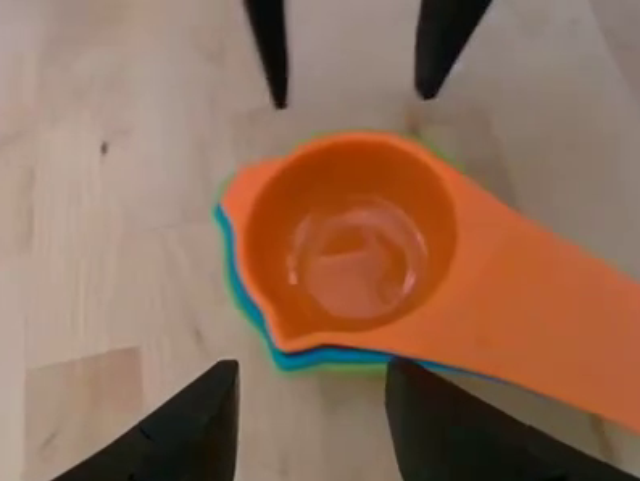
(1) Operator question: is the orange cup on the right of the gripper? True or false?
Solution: true
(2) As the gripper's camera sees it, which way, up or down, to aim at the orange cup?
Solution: up
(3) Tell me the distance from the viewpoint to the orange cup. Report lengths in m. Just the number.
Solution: 0.156
